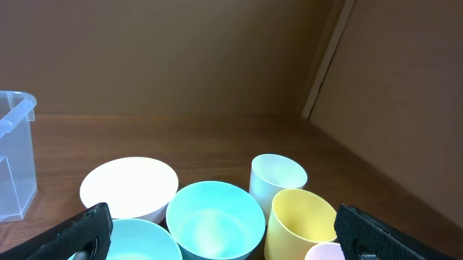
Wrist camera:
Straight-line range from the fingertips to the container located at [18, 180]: 308 mm.
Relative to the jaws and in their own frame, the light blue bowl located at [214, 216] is 22 mm left, 183 mm down and 183 mm forward.
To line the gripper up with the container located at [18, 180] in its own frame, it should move 250 mm left and 98 mm down.
